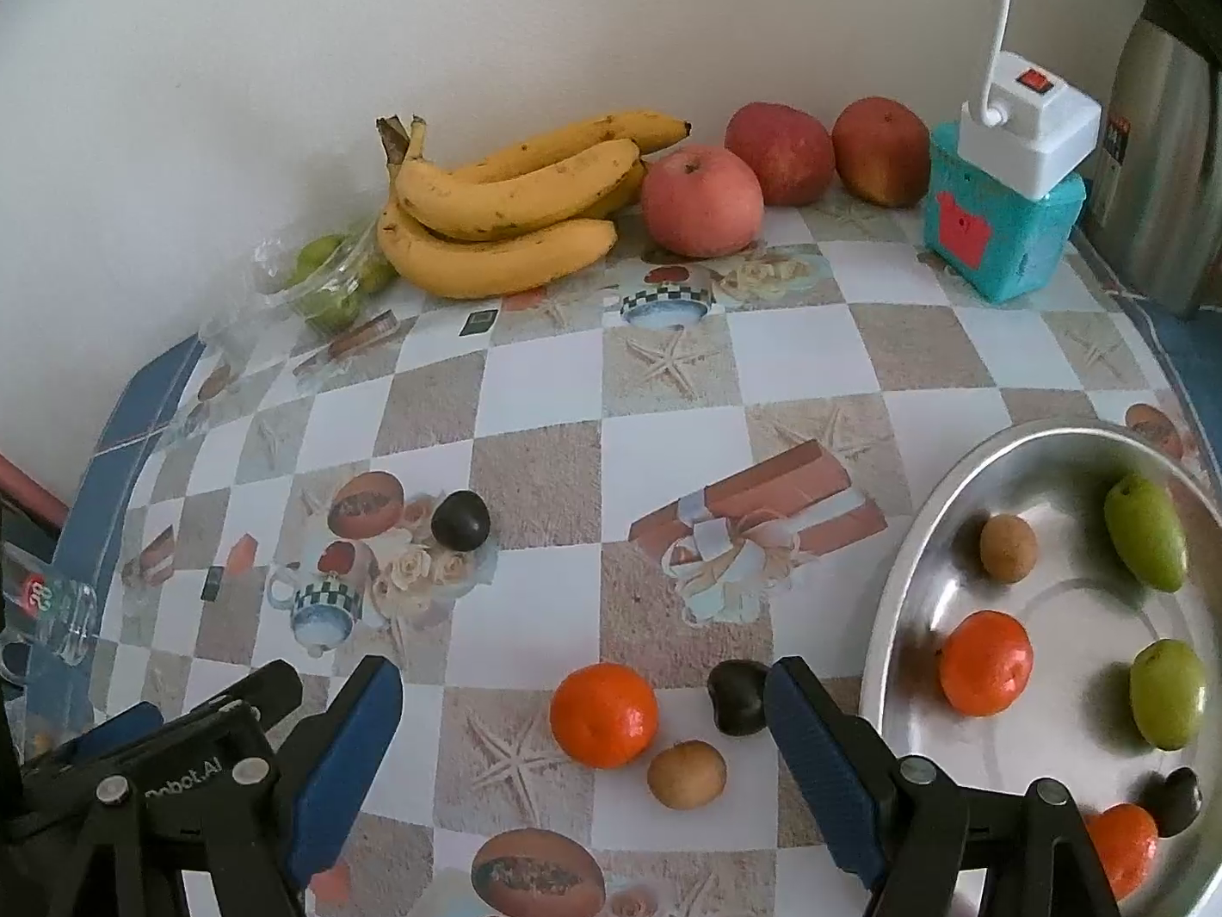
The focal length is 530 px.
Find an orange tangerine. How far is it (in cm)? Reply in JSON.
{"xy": [603, 715], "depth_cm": 16.1}
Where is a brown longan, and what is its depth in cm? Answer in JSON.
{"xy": [685, 773], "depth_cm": 15.3}
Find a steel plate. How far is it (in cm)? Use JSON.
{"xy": [909, 584], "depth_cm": 14.7}
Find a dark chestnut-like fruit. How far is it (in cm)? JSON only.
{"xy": [737, 696], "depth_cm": 16.0}
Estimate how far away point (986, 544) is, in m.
0.158
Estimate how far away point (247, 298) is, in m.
0.402
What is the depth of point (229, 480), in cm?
32.4
